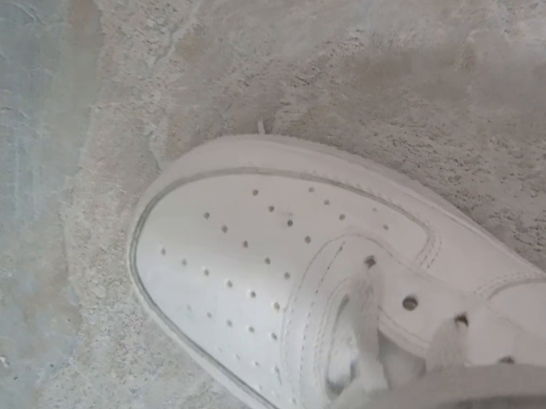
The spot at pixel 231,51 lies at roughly 20.0 cm from the camera.
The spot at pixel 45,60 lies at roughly 22.5 cm from the camera.
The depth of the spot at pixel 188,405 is 23.2 cm.
